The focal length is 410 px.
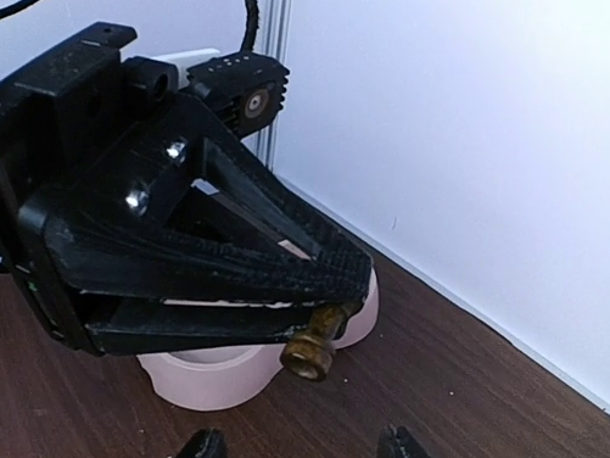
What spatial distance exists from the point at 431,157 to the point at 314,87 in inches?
9.65

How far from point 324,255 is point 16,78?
0.309 feet

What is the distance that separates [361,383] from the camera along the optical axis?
425 mm

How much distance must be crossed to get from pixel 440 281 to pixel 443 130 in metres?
0.23

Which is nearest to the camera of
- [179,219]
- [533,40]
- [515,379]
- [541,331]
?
[179,219]

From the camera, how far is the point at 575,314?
1.469 ft

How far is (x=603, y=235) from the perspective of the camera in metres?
0.40

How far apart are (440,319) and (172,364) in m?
0.34

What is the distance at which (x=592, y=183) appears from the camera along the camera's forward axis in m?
0.39

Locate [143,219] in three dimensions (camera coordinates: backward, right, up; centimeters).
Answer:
(-9.6, -4.0, 0.2)

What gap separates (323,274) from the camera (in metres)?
0.11

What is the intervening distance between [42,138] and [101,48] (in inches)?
1.22

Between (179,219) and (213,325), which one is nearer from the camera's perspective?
(213,325)

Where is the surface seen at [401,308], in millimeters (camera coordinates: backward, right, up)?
(-530, 127, -105)

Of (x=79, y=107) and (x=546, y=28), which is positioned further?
(x=546, y=28)

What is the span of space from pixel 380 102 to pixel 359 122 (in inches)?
2.05

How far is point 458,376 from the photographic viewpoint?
0.44m

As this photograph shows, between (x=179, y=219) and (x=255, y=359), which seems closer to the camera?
(x=179, y=219)

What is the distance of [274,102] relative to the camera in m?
0.19

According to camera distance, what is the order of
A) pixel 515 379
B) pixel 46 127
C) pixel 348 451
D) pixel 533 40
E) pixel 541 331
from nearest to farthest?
pixel 46 127
pixel 348 451
pixel 533 40
pixel 515 379
pixel 541 331

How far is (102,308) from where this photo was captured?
11.0 cm

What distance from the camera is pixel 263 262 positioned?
0.10 metres

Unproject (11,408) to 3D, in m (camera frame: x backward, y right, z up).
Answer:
(-0.317, -0.295, -0.183)
